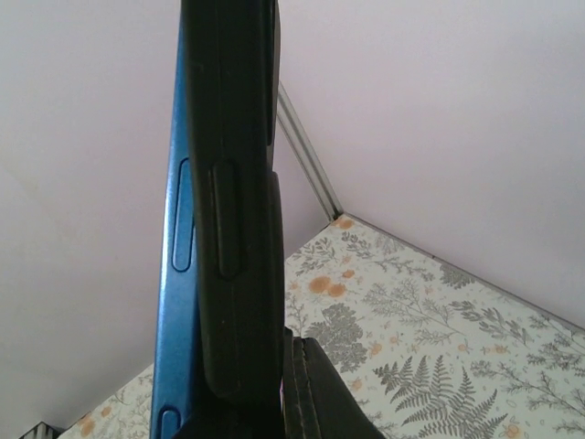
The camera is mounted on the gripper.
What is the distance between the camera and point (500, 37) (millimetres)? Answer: Estimated at 329 millimetres.
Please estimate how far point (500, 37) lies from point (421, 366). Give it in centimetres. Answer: Roughly 37.7 centimetres in a straight line.
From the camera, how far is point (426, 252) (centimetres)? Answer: I'd estimate 65.0 centimetres.
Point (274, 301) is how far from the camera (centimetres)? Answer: 6.1 centimetres, roughly.
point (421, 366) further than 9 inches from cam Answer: Yes
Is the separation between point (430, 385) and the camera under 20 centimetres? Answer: No
